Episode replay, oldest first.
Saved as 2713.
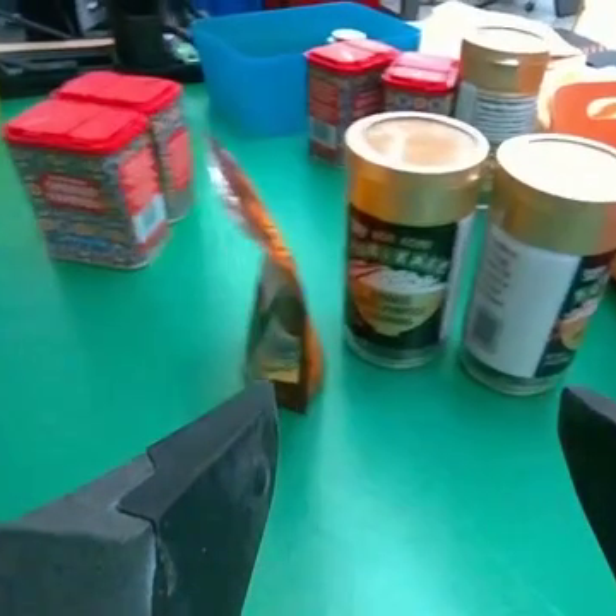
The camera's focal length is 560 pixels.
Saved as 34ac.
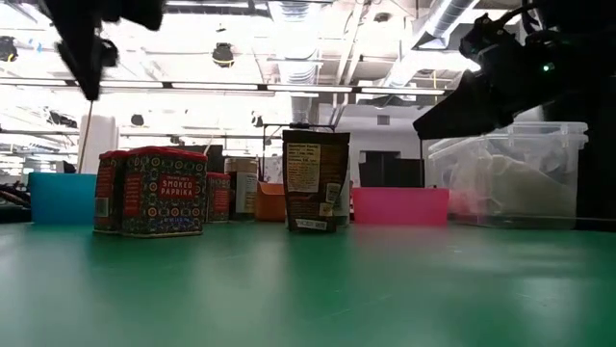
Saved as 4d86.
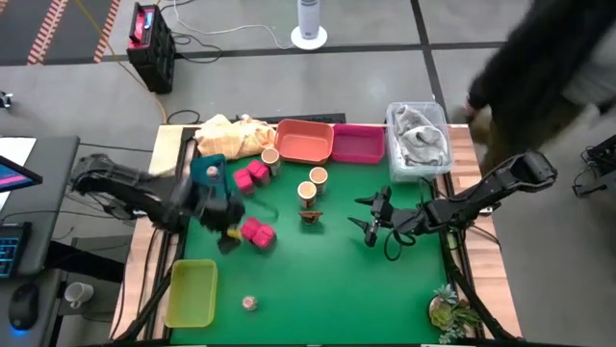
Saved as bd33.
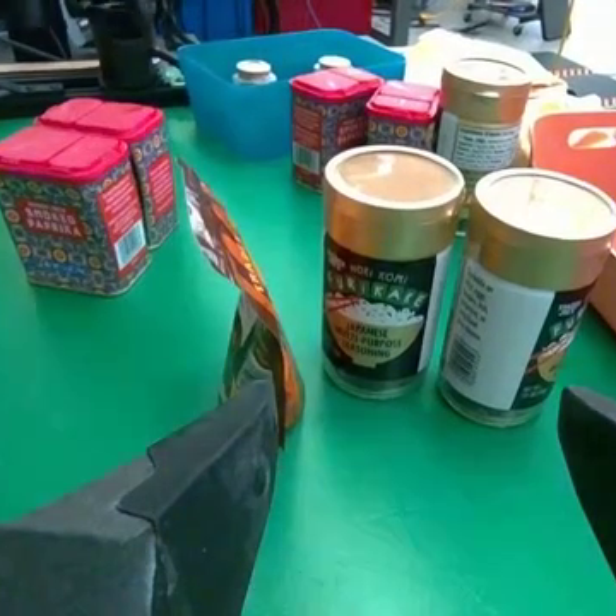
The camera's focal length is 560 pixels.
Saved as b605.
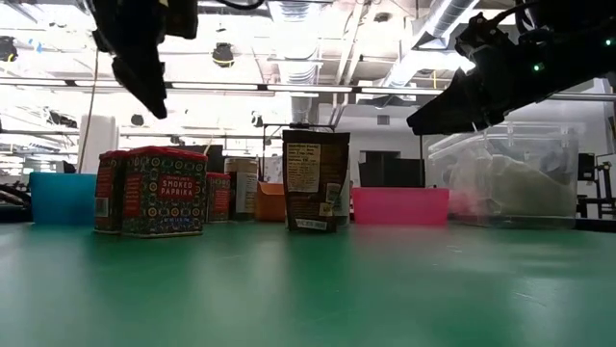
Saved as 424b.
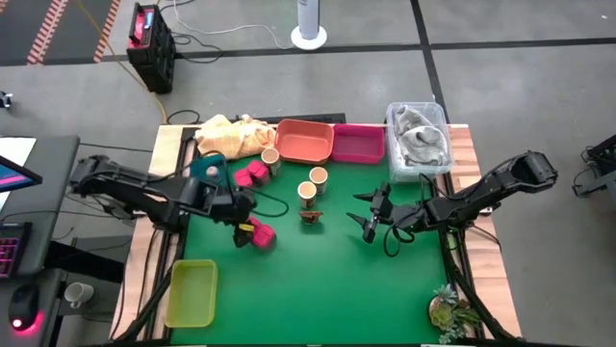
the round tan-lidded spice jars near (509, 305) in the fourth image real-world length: 119 millimetres
